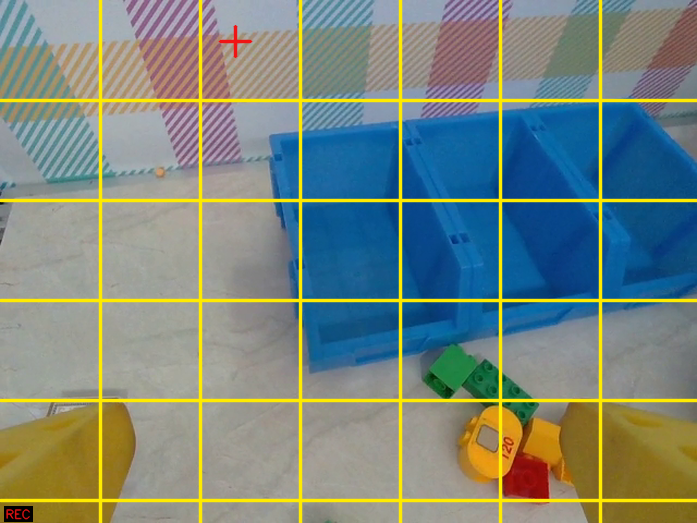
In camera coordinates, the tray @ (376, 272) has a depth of 495 mm.
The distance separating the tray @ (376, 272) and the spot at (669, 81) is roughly 592 mm.
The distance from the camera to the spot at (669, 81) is 671 mm.
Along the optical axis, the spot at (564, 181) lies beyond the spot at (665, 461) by 385 mm.
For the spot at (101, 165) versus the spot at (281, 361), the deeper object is the spot at (101, 165).
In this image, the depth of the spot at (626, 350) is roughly 459 mm.
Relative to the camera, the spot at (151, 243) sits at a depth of 507 mm.
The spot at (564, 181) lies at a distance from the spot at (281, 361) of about 350 mm.
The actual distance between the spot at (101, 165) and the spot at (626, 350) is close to 680 mm.
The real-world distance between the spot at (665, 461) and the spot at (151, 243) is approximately 524 mm.
